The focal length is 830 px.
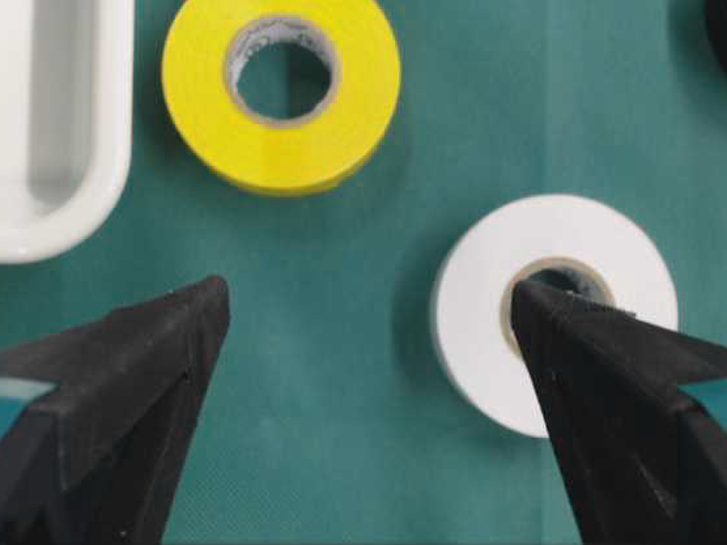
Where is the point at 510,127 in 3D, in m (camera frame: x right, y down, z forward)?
(0.049, -0.049, 0.279)

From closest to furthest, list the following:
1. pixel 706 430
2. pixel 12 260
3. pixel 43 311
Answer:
pixel 706 430 → pixel 12 260 → pixel 43 311

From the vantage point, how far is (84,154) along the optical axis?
247 millimetres

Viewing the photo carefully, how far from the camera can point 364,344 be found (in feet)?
0.885

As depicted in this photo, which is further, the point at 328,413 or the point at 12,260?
the point at 328,413

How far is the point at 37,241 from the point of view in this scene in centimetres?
22.5

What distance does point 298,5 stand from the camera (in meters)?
0.258

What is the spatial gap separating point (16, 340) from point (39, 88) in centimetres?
8.2

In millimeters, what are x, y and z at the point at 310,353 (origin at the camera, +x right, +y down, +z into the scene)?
(-17, 26, 268)

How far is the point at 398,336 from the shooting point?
0.271m

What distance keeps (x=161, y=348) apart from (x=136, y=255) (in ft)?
0.469

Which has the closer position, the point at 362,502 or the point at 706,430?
the point at 706,430

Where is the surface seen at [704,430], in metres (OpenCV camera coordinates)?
(0.036, 0.017, 0.089)

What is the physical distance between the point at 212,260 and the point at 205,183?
0.025 meters

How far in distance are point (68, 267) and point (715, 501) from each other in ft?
0.729

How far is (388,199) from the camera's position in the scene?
0.274m

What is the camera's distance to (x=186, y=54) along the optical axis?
25.4 centimetres

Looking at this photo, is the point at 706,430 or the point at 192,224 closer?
the point at 706,430

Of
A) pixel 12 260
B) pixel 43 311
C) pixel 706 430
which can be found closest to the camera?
pixel 706 430

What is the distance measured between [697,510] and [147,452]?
0.085 metres

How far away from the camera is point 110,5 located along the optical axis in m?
0.226

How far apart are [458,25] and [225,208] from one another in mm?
99

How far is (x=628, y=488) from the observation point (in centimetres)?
12.7
